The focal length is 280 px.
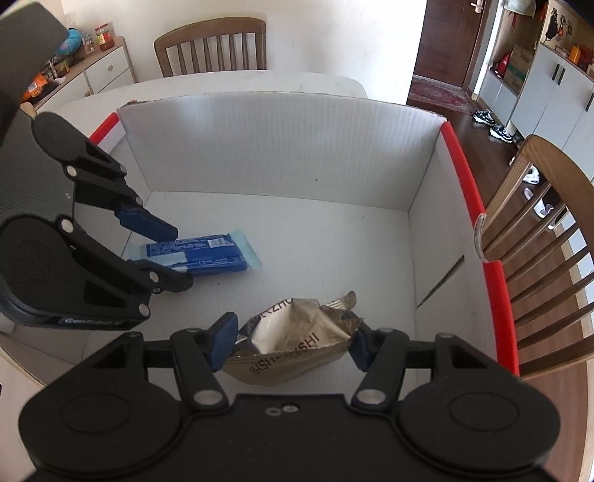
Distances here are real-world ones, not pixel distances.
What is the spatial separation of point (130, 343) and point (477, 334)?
145 millimetres

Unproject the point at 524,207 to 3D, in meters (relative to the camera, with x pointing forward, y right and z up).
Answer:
(0.451, 0.523, 0.103)

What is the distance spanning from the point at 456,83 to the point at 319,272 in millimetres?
3075

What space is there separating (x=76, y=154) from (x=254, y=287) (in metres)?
0.162

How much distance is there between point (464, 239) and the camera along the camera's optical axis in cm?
13.3

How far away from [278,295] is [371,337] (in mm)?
117

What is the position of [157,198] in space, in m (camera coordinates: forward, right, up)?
(0.268, -0.143, 0.059)

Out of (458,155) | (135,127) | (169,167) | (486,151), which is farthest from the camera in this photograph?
(486,151)

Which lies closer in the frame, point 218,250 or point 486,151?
point 218,250

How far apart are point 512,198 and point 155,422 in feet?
6.394

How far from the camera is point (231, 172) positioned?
24.5 cm

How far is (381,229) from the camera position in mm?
243

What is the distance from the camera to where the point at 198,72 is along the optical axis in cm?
95.0

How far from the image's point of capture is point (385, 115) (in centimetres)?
17.5

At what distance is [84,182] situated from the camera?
123 millimetres

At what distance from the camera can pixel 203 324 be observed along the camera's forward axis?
19.8cm

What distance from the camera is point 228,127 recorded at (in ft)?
0.668

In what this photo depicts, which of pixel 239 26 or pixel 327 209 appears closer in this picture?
pixel 327 209

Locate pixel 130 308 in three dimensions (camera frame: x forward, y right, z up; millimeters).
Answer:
(121, -81, -28)

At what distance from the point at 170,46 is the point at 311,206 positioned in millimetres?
1067

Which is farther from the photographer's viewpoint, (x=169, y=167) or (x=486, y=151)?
(x=486, y=151)

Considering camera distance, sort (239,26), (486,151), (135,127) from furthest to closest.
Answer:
(486,151)
(239,26)
(135,127)

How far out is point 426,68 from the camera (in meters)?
2.032
